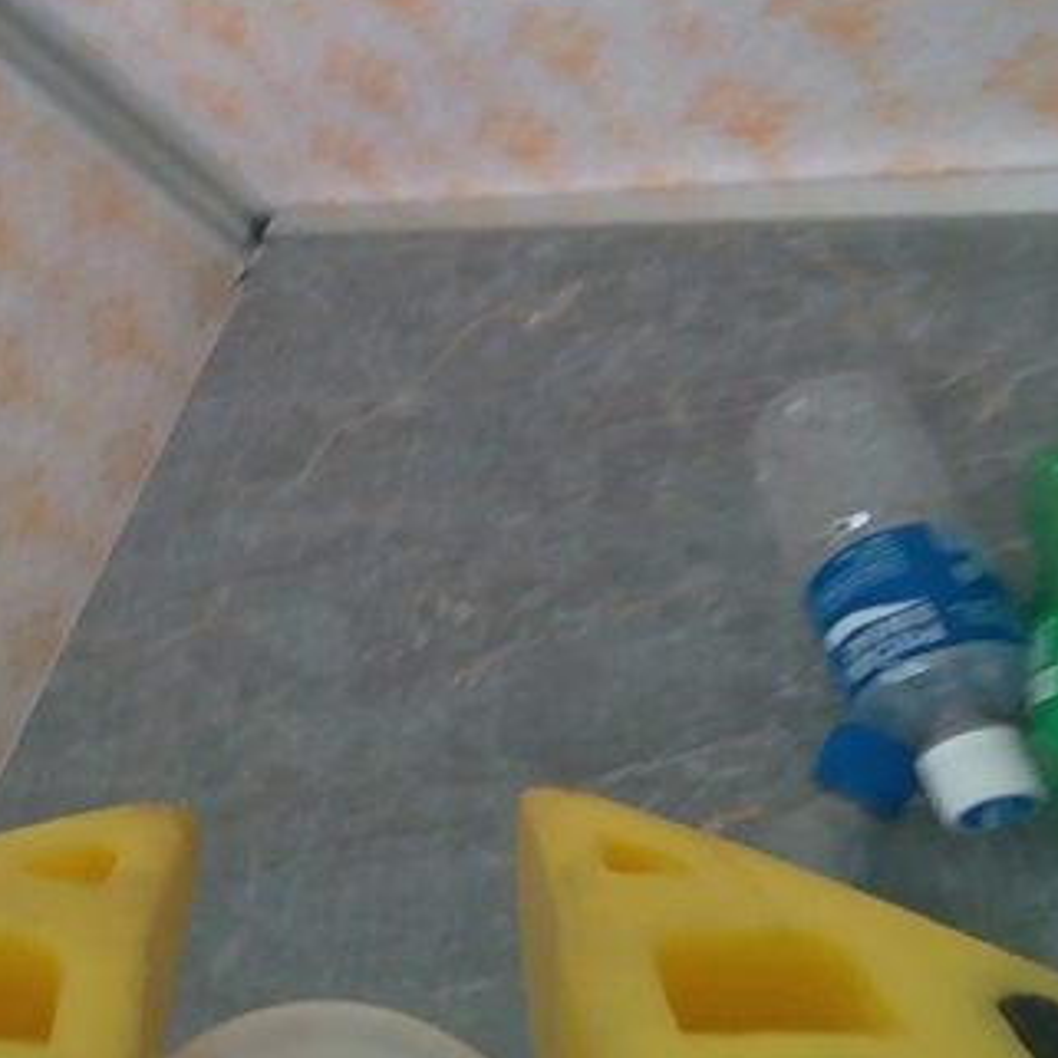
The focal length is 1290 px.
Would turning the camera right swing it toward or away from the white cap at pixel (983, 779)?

toward

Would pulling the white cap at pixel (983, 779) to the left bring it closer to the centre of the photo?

yes

